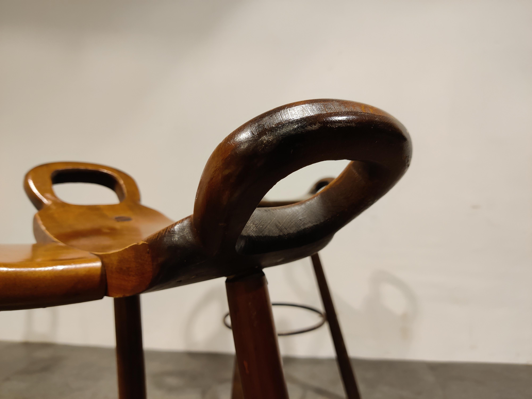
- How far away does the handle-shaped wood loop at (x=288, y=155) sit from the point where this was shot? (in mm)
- The range from the camera to the handle-shaped wood loop at (x=288, y=155) is 241 millimeters.
